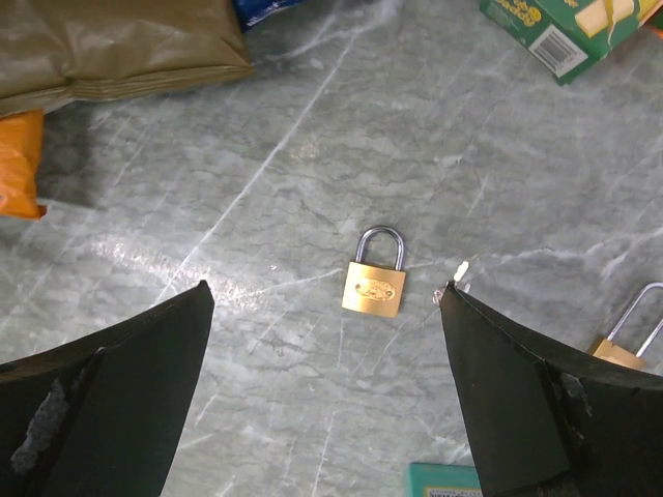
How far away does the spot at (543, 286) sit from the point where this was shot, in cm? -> 26.1 centimeters
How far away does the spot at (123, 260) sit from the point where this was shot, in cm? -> 28.8 centimeters
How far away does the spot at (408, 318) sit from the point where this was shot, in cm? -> 27.2 centimeters
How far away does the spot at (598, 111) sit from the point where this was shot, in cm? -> 24.7 centimeters
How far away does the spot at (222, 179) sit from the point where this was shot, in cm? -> 27.5 centimeters
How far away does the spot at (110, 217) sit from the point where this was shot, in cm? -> 28.6 centimeters
